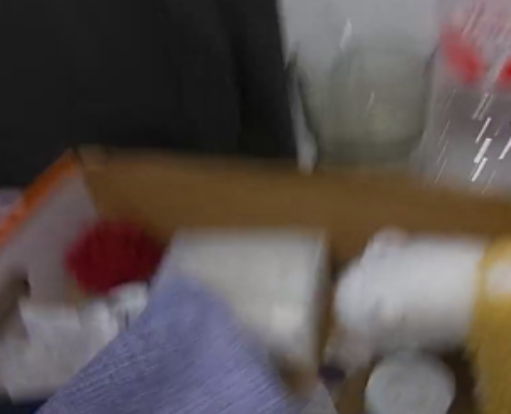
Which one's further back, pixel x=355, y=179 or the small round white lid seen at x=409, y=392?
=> pixel x=355, y=179
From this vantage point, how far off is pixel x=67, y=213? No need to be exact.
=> 30 centimetres
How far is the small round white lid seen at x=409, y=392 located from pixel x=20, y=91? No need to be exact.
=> 30 centimetres
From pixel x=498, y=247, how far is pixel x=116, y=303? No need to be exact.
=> 20 centimetres
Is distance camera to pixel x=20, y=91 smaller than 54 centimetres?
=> yes
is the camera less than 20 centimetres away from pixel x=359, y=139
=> no
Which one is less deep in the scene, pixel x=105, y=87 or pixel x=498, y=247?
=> pixel x=498, y=247
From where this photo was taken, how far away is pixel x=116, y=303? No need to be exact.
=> 26 centimetres
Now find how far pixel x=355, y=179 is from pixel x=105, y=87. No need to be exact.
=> 15 centimetres
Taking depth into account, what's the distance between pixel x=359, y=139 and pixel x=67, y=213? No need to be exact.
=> 19 centimetres
